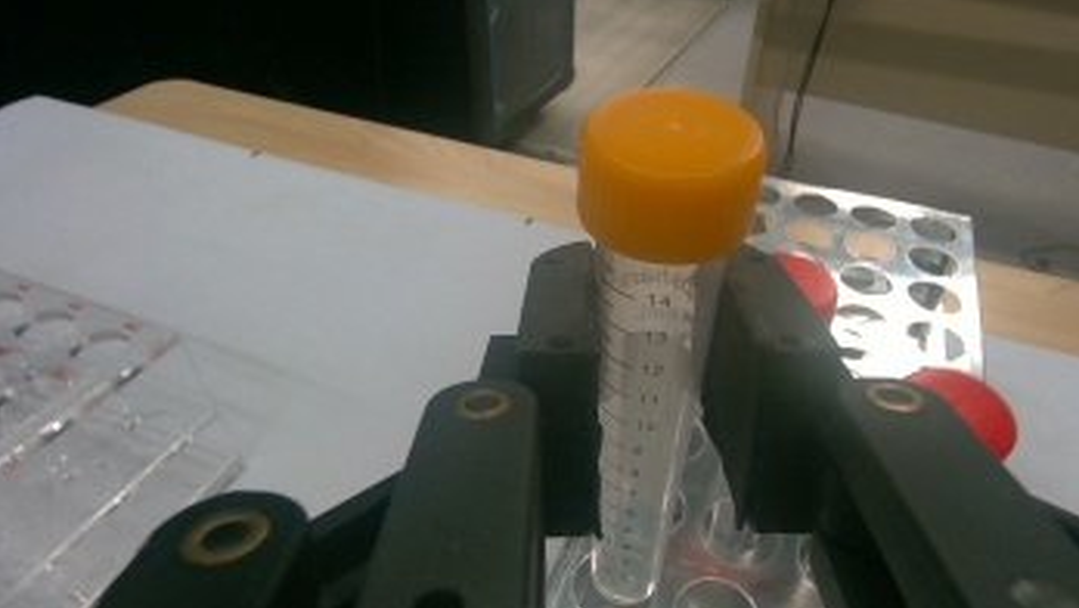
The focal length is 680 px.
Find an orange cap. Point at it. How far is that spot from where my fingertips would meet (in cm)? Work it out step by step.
Where the fingertips would meet: pixel (654, 346), depth ≈ 11.2 cm
Orange cap: pixel (671, 147), depth ≈ 6.6 cm
Forward = object depth - fingertip depth = 6.6 - 11.2 = -4.6 cm
Right of the fingertips ≈ -0.2 cm
Down from the fingertips ≈ -2.2 cm
Total distance = √(forward² + right² + down²) = √((-4.6)² + (-0.2)² + (-2.2)²) = 5.1 cm
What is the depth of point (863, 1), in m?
1.275
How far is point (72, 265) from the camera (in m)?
0.348
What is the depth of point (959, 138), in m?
2.158
